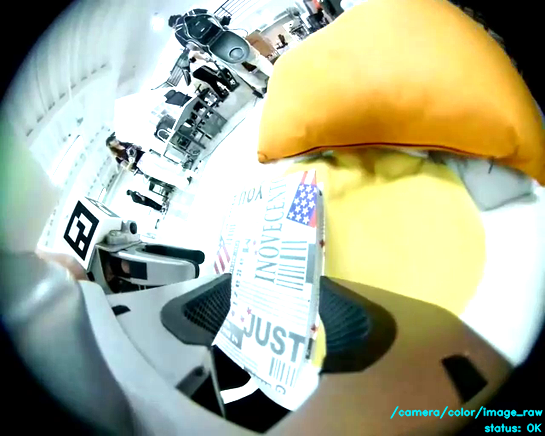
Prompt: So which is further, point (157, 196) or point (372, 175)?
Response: point (157, 196)

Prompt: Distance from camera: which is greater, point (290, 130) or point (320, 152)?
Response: point (320, 152)

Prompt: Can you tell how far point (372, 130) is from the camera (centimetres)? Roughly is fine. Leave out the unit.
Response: 11

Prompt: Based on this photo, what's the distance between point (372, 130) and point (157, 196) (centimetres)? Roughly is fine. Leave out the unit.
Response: 644

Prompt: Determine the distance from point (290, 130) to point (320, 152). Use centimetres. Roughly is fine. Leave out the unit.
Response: 7

